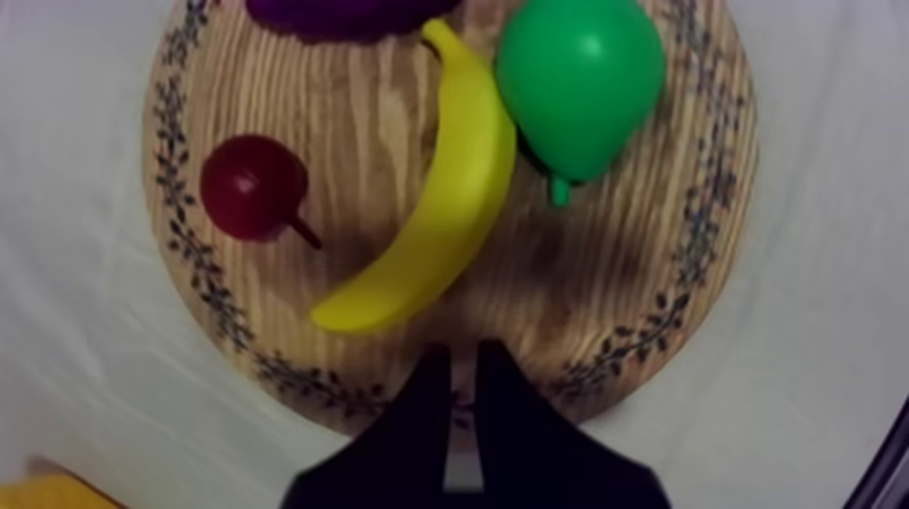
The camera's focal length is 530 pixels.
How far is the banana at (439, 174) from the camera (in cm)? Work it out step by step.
Real span: about 13.1 cm
Edge pixels: (379, 330), (484, 61)
Apparent span = sqrt((484 - 379)^2 + (330 - 61)^2) = 289 px
Distance from the camera = focal length * real span / apparent span = 530 * 13.1 / 289 = 24.0 cm
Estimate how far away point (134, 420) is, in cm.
31.3
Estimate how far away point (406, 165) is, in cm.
25.7
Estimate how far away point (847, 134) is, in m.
0.223
